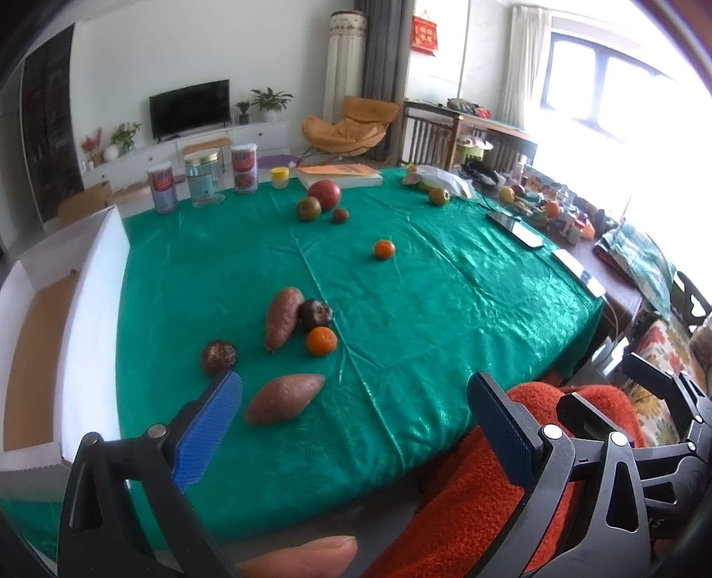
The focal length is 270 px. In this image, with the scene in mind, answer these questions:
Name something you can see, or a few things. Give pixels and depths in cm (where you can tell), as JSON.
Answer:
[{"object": "yellow cup", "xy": [279, 178], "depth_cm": 61.2}, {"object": "green tablecloth", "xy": [445, 303], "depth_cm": 36.7}, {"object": "book", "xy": [341, 178]}, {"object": "brown round fruit", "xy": [219, 357], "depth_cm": 25.2}, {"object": "dark fruit", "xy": [316, 314], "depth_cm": 30.2}, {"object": "white open box", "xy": [49, 320]}]

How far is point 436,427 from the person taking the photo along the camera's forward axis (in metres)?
0.235

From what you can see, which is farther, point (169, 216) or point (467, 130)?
point (467, 130)

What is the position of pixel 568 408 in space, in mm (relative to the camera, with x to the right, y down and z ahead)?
(108, 57, 96)

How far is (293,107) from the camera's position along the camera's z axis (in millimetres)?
2405

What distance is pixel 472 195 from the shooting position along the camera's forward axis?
670 mm

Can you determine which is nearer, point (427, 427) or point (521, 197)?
point (427, 427)

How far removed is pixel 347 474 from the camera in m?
0.199

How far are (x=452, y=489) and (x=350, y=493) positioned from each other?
0.286ft

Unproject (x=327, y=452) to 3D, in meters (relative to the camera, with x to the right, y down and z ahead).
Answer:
(-0.022, 0.139, 0.213)

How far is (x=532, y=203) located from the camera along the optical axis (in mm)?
791

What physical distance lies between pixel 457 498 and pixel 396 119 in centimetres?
275.9

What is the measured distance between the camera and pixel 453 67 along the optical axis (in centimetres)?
199.3

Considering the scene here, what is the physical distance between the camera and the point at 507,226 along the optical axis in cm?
56.8

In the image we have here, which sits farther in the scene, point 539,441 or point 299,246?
point 299,246

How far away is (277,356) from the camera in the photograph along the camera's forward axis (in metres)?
0.285

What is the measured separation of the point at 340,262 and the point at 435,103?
2759 millimetres

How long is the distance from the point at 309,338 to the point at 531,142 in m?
3.347
